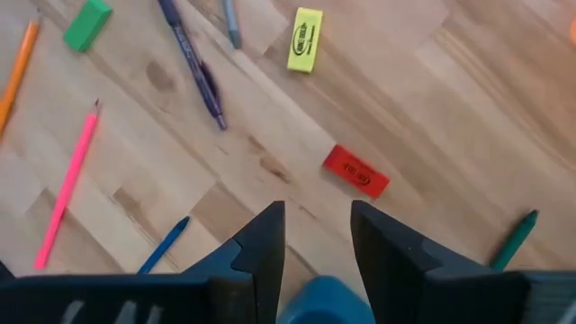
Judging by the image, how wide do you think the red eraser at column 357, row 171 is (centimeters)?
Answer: 2.1 cm
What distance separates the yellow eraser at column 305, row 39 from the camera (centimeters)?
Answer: 22.8 cm
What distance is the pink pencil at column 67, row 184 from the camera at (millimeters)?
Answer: 273 mm
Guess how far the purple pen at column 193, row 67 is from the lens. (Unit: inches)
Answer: 9.6 in
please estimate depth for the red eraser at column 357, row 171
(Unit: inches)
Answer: 9.0 in
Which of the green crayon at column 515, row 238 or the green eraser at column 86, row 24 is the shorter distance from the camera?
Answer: The green crayon
